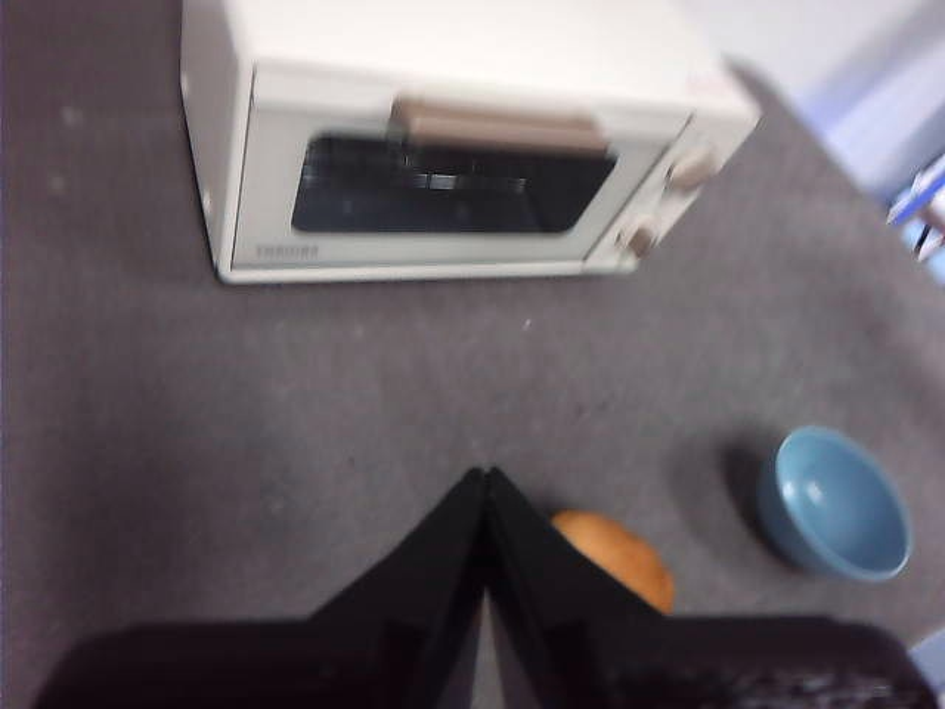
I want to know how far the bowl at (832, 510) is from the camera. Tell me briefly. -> 553 mm.
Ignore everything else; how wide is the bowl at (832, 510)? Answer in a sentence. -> I'd put it at 120 mm.
